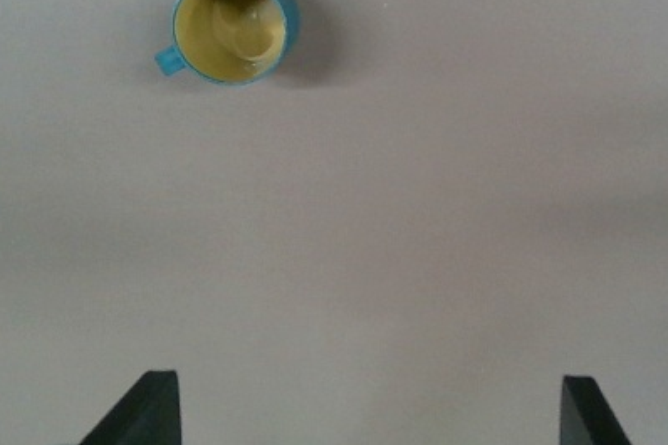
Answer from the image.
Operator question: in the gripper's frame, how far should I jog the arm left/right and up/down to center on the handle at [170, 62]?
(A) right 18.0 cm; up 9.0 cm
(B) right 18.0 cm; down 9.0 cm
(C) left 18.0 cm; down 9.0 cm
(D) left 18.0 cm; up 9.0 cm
D
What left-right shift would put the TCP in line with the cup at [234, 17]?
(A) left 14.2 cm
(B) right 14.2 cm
A
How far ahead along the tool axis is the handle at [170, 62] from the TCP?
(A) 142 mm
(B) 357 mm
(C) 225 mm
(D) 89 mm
B
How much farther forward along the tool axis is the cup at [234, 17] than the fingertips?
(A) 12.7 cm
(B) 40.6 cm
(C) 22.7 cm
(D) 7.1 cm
B
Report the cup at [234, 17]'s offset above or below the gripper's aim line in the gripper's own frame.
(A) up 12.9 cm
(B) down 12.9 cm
A
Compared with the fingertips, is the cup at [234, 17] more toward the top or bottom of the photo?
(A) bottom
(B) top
B
